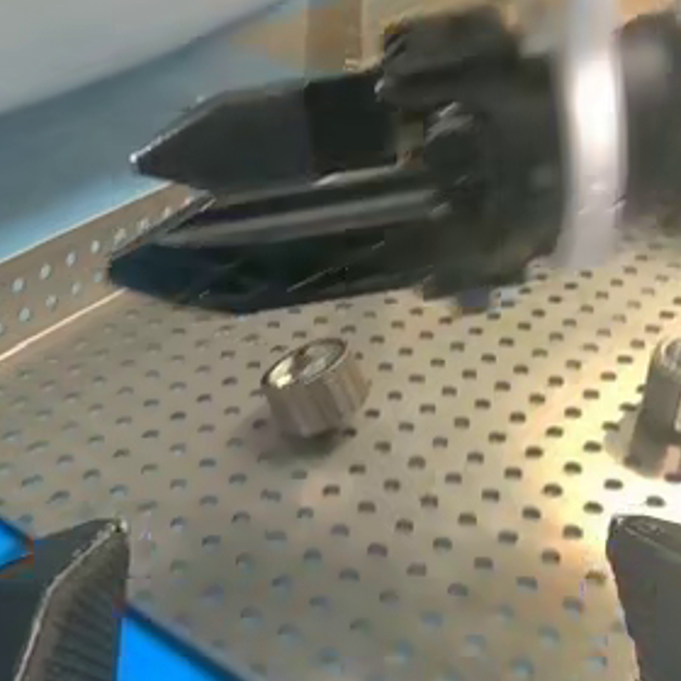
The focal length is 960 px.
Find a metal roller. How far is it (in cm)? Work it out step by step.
Location: (317, 387)
Endpoints: (274, 413), (359, 370)
Apparent span = sqrt((359 - 274)^2 + (413 - 370)^2) = 95 px
Real span ≈ 3.4 cm
Distance from the camera = focal length * real span / apparent span = 960 * 3.4 / 95 = 34.4 cm
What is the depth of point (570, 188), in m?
0.228
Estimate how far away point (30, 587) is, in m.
0.084
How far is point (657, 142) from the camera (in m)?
0.235
